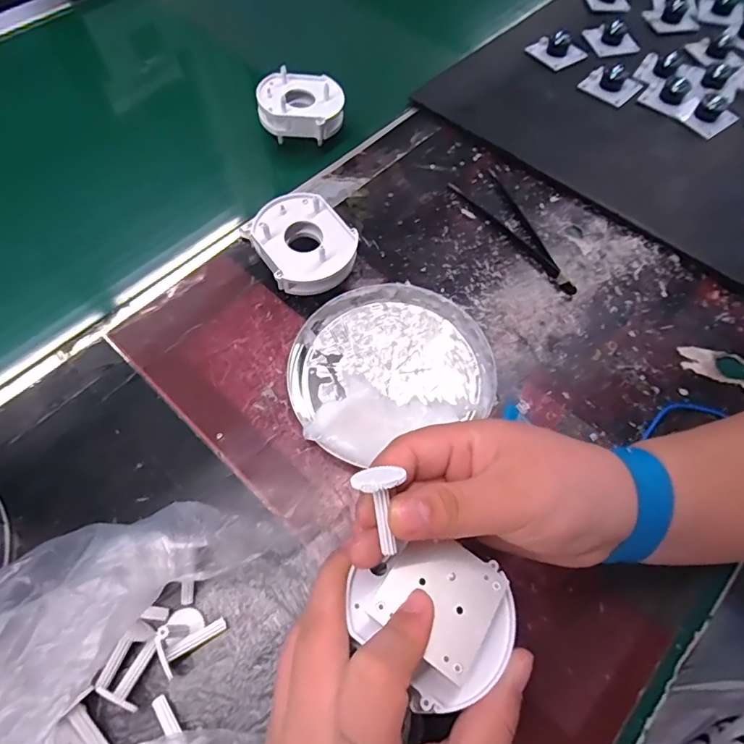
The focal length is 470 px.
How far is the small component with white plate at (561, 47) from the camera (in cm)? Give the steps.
Edge pixels: (526, 54), (568, 33)
Physical size ≈ 4.6 cm
Size in the image = sqrt((568 - 526)^2 + (54 - 33)^2) = 47 px
Distance from the camera = focal length * physical size / size in the image = 470 * 4.6 / 47 = 46.0 cm
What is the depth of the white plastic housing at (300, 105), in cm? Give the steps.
Edge pixels: (256, 102), (345, 102)
Physical size ≈ 7.6 cm
Size in the image = 345 - 256 = 89 px
Distance from the camera = focal length * physical size / size in the image = 470 * 7.6 / 89 = 40.1 cm
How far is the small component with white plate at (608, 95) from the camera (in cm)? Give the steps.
Edge pixels: (576, 88), (643, 85)
Physical size ≈ 6.1 cm
Size in the image = sqrt((643 - 576)^2 + (88 - 85)^2) = 67 px
Distance from the camera = focal length * physical size / size in the image = 470 * 6.1 / 67 = 42.8 cm
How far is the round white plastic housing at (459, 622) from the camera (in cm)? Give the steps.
Edge pixels: (430, 541), (430, 714)
Physical size ≈ 6.8 cm
Size in the image = 714 - 541 = 173 px
Distance from the camera = focal length * physical size / size in the image = 470 * 6.8 / 173 = 18.5 cm
